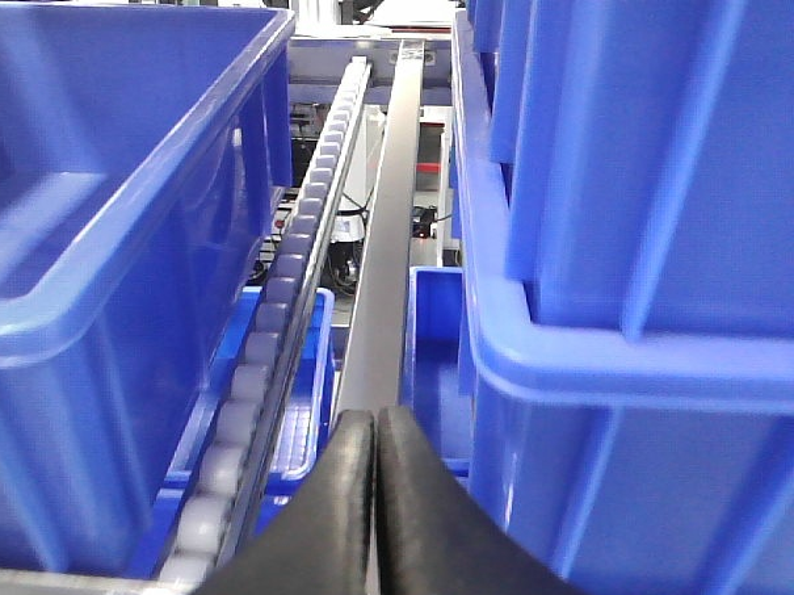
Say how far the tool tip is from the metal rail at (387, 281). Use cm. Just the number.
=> 39
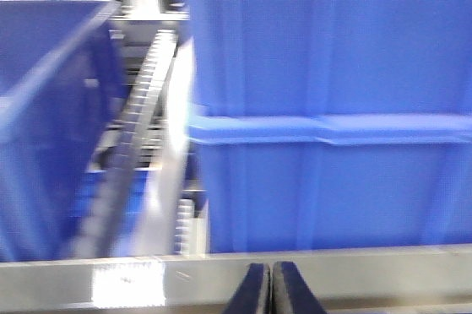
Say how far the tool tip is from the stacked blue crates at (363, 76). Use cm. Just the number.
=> 29
